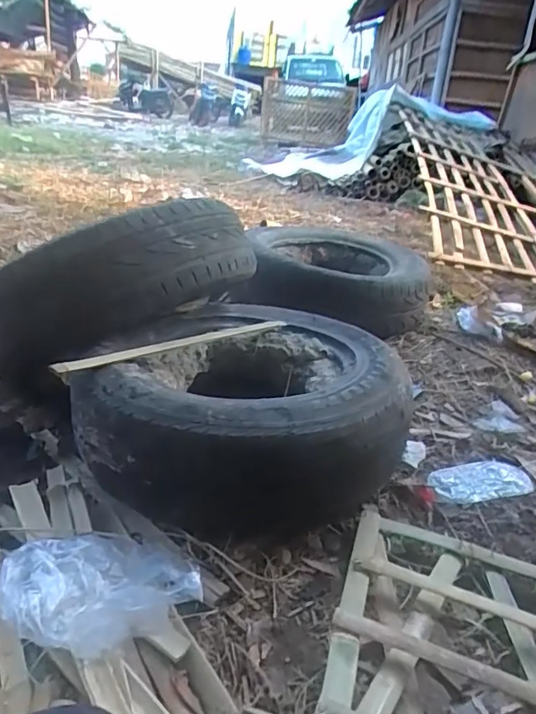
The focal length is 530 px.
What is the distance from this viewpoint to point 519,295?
227.0 centimetres

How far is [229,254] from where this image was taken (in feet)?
3.35

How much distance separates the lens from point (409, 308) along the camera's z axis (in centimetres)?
157.4

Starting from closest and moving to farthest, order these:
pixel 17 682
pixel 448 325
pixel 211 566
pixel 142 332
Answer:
pixel 17 682
pixel 211 566
pixel 142 332
pixel 448 325

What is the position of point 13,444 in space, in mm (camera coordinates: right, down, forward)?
(-445, 154, 930)

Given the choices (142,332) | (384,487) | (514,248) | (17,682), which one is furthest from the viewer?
(514,248)

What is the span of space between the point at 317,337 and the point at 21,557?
68.5 cm

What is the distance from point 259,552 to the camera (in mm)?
741

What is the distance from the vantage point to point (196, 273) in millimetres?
966

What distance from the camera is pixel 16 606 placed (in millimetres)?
555

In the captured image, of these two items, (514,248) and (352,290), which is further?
(514,248)

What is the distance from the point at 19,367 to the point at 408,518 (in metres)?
0.78

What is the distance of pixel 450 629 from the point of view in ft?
2.26

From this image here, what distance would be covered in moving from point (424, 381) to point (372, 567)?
698 millimetres

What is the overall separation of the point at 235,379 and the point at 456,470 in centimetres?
45.6

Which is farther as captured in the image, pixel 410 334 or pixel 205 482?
pixel 410 334

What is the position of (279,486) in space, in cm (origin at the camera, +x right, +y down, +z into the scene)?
(1.6, 18.2, 74.3)

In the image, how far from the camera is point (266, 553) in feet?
2.44

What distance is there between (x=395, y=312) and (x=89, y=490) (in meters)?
1.02

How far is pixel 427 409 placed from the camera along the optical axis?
45.79 inches

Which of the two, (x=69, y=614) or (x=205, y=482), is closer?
(x=69, y=614)

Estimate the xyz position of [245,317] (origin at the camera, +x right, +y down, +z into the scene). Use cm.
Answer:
(-4.8, -8.6, 116.3)

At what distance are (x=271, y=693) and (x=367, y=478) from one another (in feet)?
1.01
